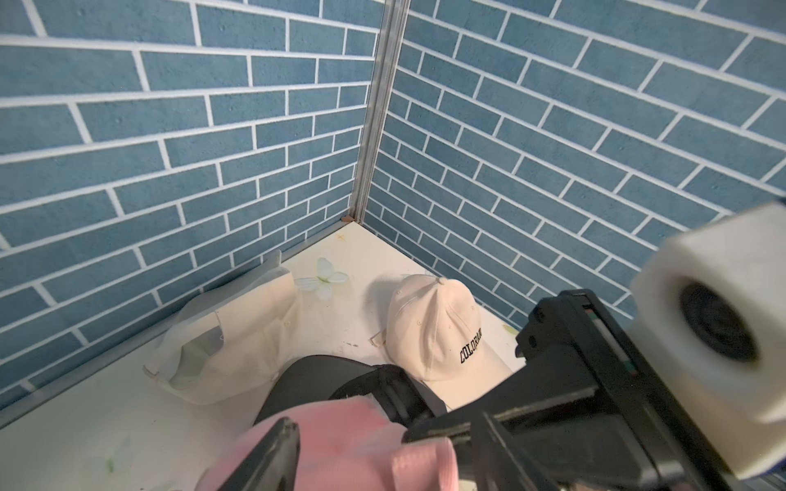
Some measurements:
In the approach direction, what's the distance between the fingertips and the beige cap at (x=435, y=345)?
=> 11.2 in.
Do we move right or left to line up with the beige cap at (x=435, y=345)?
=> Right.
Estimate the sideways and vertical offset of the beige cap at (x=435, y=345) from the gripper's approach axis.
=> Right 3.3 in, down 9.0 in.
